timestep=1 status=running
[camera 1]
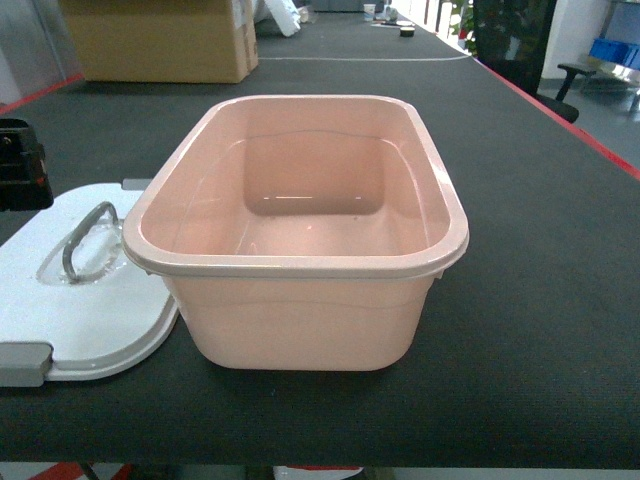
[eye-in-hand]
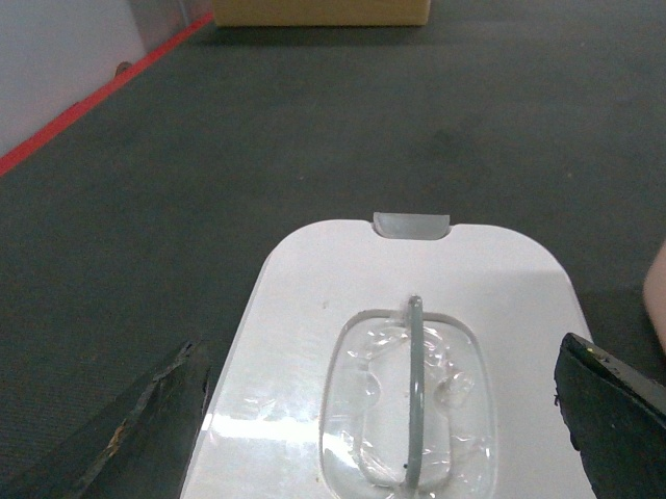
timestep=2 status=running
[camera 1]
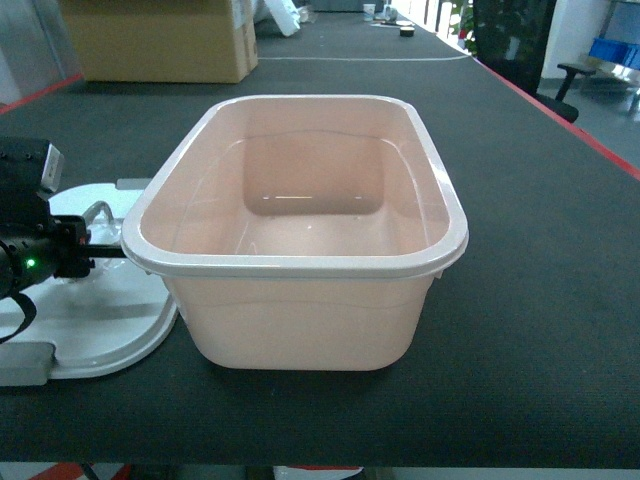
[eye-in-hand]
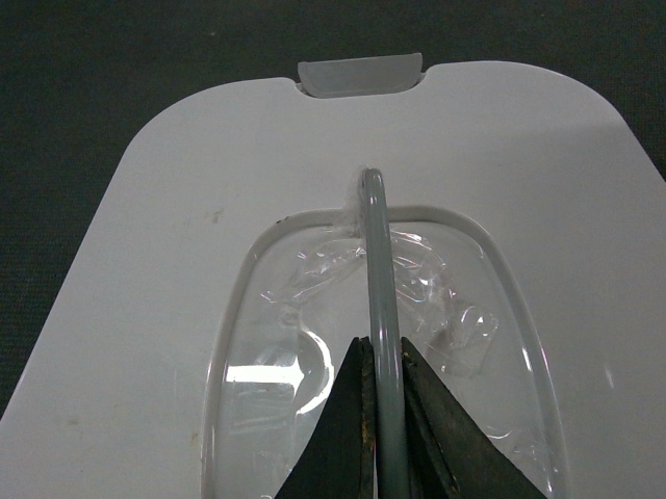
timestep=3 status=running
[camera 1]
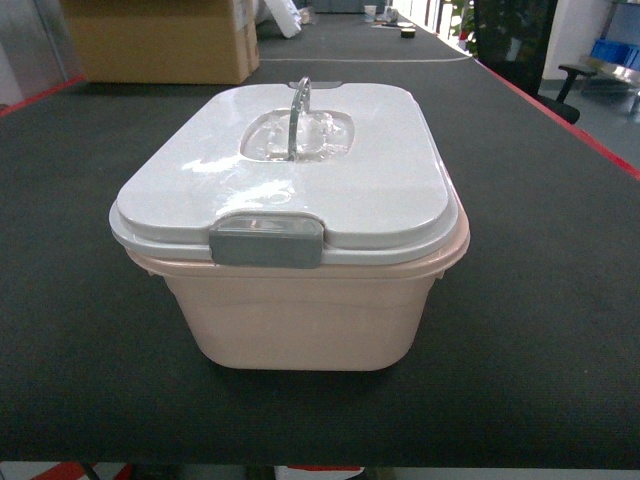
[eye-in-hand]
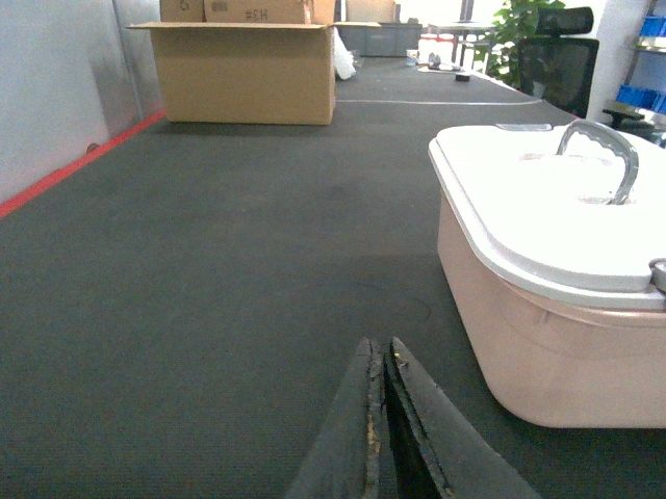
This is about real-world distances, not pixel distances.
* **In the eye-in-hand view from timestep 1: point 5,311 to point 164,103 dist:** 42.7 centimeters
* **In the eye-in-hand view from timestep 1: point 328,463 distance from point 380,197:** 28.7 centimeters
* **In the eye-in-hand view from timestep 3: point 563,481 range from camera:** 29.7 centimeters
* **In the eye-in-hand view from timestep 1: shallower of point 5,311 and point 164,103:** point 5,311
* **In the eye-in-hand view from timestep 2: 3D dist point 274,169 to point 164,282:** 6.4 centimeters
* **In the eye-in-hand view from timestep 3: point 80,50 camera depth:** 93.0 centimeters
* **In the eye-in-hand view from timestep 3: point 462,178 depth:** 35.4 centimeters
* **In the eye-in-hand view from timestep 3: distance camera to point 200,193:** 73.8 centimeters
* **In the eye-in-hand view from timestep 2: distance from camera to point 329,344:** 13.1 centimeters
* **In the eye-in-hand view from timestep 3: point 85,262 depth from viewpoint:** 53.6 centimeters
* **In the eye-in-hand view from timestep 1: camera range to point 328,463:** 20.2 centimeters
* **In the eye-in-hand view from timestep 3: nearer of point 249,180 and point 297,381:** point 297,381
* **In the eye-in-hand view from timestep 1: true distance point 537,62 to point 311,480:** 74.7 centimeters
